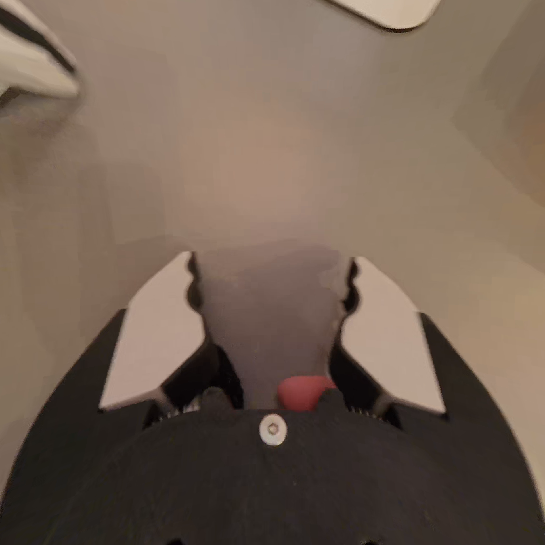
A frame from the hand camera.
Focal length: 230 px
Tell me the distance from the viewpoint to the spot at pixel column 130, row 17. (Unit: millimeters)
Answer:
Looks like 182 mm.
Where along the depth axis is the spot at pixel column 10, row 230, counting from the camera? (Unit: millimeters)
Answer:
It's 147 mm away.
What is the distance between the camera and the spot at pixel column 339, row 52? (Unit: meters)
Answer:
I'd say 0.183 m.
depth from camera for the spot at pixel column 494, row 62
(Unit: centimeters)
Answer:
Around 18.6 cm.
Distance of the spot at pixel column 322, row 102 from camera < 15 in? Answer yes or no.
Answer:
yes
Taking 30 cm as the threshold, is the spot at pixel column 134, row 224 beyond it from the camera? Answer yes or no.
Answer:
no
